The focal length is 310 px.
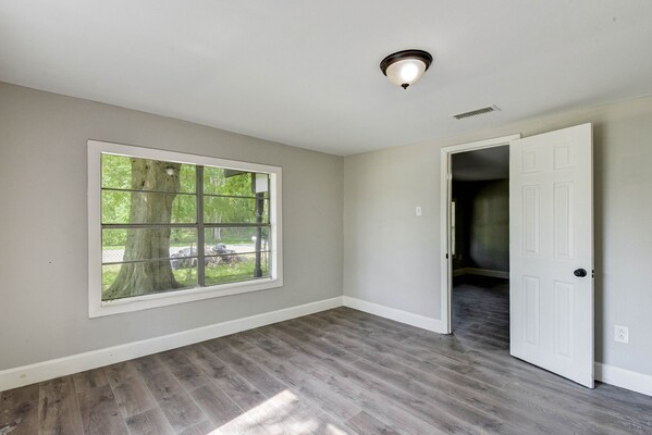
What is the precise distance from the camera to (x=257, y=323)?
12.7 feet

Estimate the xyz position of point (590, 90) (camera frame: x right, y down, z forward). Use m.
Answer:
(2.07, -0.99, 2.50)

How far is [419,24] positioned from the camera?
169cm

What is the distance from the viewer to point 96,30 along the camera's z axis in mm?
1719

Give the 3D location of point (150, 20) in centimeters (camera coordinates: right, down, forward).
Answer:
(-94, -105, 164)

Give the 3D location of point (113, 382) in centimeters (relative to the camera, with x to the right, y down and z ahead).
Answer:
(-176, 137, 249)

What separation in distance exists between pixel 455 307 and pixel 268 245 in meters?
3.16

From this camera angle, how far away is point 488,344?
3.45 m

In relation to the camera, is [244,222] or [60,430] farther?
[244,222]

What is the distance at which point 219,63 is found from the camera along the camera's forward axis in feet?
6.89

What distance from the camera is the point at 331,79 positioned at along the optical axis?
2.34m

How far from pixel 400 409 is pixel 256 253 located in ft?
8.35

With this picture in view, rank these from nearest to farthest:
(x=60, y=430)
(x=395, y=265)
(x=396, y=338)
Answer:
1. (x=60, y=430)
2. (x=396, y=338)
3. (x=395, y=265)

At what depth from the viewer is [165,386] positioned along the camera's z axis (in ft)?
8.05

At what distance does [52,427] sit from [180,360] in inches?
41.3

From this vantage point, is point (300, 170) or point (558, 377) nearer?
point (558, 377)

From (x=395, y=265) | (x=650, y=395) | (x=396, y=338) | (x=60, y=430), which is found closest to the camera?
(x=60, y=430)

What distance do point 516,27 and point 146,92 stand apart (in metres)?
2.68

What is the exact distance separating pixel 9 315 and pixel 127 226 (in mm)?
1083

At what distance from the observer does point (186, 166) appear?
343 cm

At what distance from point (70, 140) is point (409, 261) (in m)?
3.88

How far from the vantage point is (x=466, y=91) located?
8.32 feet

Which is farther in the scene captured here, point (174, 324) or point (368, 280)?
point (368, 280)
